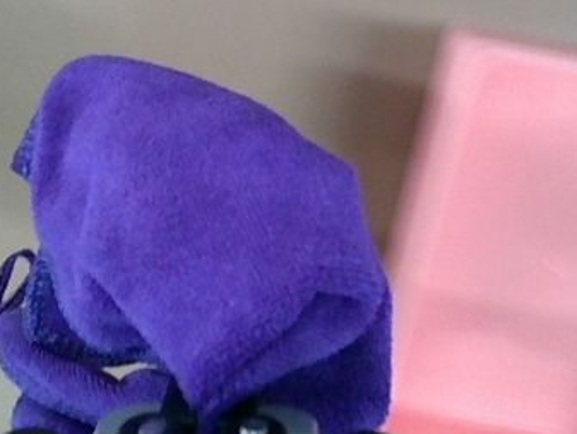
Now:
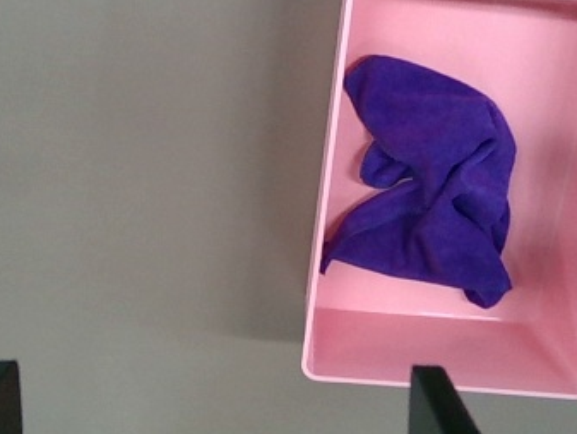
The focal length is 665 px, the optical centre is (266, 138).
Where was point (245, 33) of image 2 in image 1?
[316, 81]
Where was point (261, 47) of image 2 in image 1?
[334, 99]
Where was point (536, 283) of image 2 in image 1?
out of view
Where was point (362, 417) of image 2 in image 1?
out of view
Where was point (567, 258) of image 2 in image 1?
out of view
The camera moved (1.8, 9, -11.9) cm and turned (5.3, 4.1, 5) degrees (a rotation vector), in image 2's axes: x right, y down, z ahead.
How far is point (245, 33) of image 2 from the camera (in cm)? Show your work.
Same point in image 1: (316, 81)
Lens distortion: small
Without the rotation = (316, 81) rotated by (-5.3, -4.1, -5) degrees = (266, 141)
Parallax in y = 141 - 33 = 108 px
Pixels from centre = 141 - 138 = 3 px
Depth = (focal length × move down - pixels from centre × move ahead) / parallax = (665 × 9 - 3 × (-11.9)) / 108 = (5985 - (-35.7)) / 108 = 6020.7 / 108 = 55.7 cm
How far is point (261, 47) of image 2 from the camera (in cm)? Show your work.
Same point in image 1: (334, 99)
Lens distortion: small
Without the rotation = (334, 99) rotated by (-5.3, -4.1, -5) degrees = (285, 157)
Parallax in y = 157 - 47 = 110 px
Pixels from centre = 157 - 138 = 19 px
Depth = (focal length × move down - pixels from centre × move ahead) / parallax = (665 × 9 - 19 × (-11.9)) / 110 = (5985 - (-226.1)) / 110 = 6211.1 / 110 = 56.5 cm
